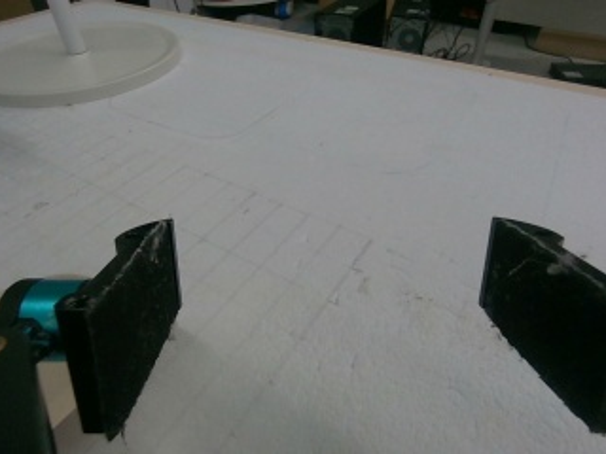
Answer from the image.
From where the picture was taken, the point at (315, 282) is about 20cm away.
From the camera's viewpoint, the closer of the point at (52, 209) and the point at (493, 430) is the point at (493, 430).
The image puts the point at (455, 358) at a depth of 17cm.
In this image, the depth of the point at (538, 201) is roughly 25cm.
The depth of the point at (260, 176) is 27cm.
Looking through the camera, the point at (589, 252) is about 21cm away.
